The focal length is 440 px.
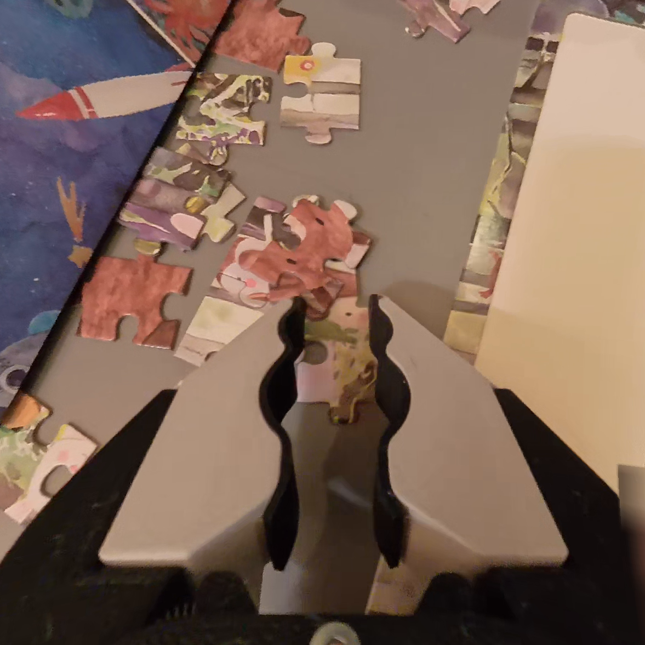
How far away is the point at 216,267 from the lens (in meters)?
0.17

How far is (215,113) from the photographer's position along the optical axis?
18.5 cm

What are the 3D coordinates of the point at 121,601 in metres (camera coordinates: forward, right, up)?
(0.057, -0.026, -0.037)

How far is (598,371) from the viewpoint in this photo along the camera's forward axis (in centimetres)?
15.0

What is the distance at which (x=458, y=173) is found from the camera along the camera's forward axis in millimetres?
175

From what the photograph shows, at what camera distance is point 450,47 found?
193mm

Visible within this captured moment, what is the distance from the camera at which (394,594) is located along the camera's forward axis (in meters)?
0.13

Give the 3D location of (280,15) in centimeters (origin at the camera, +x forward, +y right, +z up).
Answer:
(19.9, -1.7, 13.0)

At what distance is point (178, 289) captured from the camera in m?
0.16

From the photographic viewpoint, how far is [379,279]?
6.41 inches

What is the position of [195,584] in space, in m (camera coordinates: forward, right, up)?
(0.061, -0.018, -0.037)

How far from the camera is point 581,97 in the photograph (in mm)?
183
